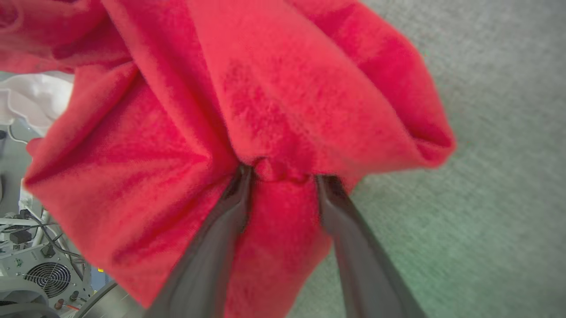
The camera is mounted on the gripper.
Along the viewing direction, how far away is the point at (520,129)? No need to be exact.
=> 7 centimetres.
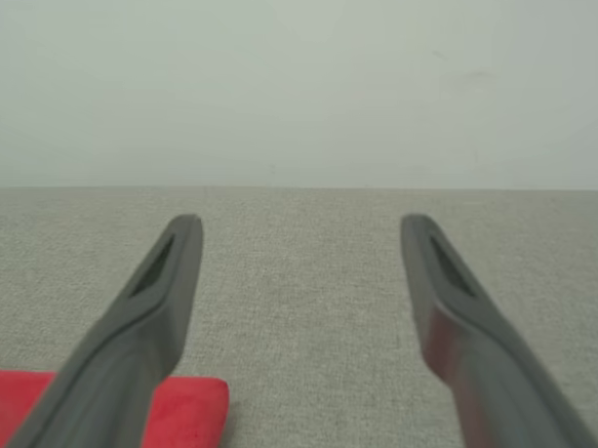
Along the viewing direction, how far away is the point at (550,241)? No need to be exact.
=> 39 centimetres.
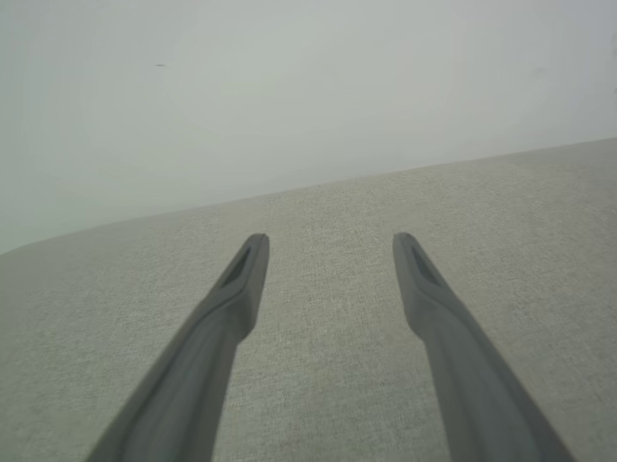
Along the viewing direction, how far away is the point at (36,267)? No need to be exact.
=> 37 centimetres.
